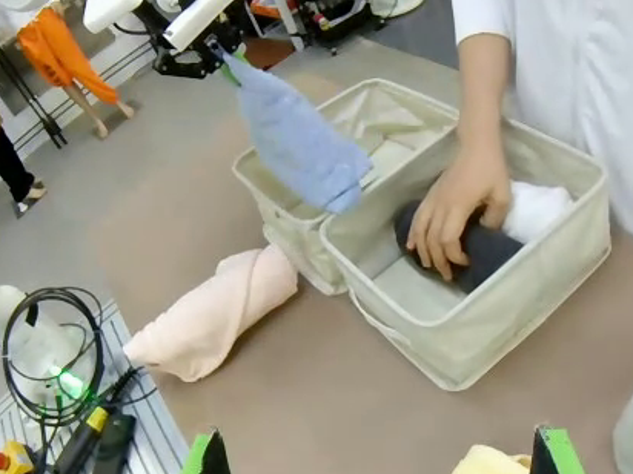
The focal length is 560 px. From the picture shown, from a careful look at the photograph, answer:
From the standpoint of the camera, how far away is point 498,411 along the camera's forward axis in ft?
1.810

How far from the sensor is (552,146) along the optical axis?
0.614 meters

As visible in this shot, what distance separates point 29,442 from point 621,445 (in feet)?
3.372

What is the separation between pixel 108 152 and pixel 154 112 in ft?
1.340

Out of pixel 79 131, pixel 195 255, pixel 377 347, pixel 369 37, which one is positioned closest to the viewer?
pixel 377 347

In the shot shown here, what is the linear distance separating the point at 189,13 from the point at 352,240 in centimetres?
33.8

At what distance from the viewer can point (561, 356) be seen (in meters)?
0.565

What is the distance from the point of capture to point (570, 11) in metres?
0.532

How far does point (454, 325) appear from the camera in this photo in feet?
1.652

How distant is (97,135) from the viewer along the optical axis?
12.322 ft

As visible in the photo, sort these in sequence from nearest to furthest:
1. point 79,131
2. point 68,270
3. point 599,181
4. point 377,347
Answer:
point 599,181 → point 377,347 → point 68,270 → point 79,131

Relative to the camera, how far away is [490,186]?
598 millimetres

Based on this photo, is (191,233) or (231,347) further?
(191,233)

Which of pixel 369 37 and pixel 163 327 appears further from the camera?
pixel 369 37

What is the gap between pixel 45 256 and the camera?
2941 mm

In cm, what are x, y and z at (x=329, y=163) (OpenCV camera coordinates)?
(1.4, -8.6, 65.1)

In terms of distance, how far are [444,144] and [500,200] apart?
0.132 meters

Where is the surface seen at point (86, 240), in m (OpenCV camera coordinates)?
(-1.248, -0.001, 2.864)

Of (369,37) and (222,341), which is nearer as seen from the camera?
(222,341)

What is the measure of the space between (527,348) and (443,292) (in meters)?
0.134

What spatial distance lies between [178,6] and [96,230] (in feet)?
2.408

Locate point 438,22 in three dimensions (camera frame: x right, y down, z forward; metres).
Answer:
(0.682, -1.270, 3.056)

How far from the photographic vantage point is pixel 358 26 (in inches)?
126.80
